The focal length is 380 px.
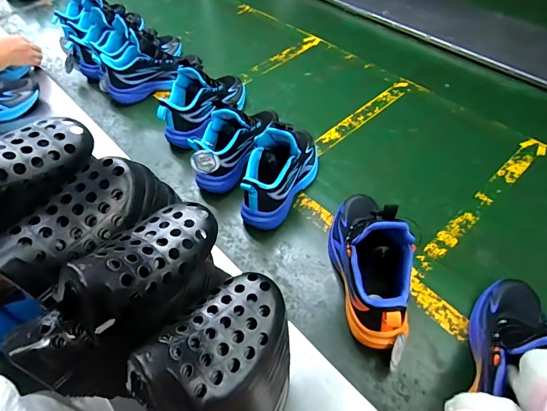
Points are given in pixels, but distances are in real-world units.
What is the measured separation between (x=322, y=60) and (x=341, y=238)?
615mm

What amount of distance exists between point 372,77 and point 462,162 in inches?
13.45

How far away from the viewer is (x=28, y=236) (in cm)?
34.5

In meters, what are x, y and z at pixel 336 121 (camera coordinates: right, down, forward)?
(0.143, -0.191, 0.852)

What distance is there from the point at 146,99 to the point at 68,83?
0.249 meters

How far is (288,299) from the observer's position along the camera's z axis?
1.890 ft

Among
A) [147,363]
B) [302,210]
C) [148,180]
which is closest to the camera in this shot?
[147,363]

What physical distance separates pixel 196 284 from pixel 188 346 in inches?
3.07

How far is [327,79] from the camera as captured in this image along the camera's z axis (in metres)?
0.956

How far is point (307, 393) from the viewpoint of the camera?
18.60 inches

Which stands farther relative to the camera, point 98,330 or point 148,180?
point 148,180

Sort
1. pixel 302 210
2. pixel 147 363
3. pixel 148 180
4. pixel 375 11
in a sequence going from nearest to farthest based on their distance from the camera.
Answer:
pixel 147 363 < pixel 148 180 < pixel 302 210 < pixel 375 11

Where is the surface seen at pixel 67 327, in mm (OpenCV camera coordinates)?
(-162, 96, 296)

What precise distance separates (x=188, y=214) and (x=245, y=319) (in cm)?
11.1

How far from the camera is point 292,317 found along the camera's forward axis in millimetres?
558

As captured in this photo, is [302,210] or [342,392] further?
[302,210]

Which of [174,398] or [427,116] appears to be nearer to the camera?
[174,398]

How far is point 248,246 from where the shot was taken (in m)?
0.639

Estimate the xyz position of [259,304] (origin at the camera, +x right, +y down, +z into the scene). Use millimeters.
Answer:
(-13, 89, 340)

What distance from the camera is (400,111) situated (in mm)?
858

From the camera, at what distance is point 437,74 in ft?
3.123

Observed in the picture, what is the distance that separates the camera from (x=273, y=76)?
3.188ft

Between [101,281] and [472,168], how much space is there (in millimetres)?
703
